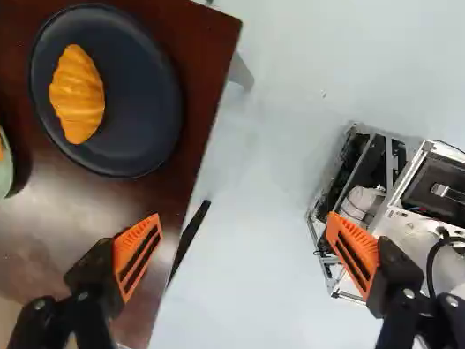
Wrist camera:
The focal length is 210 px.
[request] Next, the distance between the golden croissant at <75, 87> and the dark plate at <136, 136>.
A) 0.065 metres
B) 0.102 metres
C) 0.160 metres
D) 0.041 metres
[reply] B
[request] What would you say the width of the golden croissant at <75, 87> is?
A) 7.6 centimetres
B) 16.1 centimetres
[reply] A
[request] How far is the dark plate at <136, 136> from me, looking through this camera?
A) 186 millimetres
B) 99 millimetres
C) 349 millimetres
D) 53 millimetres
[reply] C
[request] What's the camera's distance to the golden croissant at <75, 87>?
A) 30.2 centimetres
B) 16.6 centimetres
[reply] A
